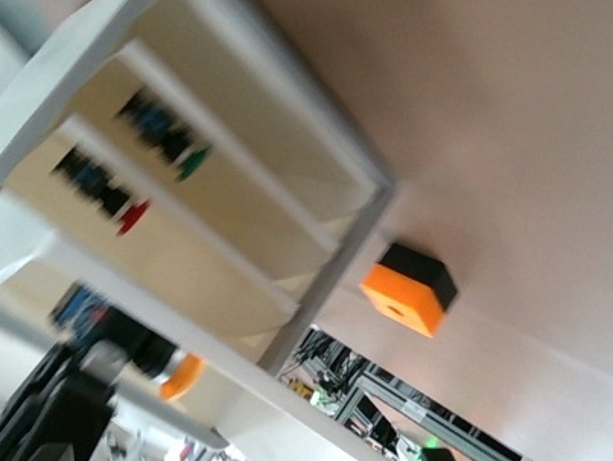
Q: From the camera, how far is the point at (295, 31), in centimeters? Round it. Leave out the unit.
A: 44
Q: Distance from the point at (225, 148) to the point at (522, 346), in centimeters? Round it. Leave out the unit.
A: 46
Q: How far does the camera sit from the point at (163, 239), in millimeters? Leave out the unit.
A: 496
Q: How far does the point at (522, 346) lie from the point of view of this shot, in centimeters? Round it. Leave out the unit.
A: 71
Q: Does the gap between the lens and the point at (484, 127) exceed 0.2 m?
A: yep
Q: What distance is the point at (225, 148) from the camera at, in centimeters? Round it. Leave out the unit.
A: 45
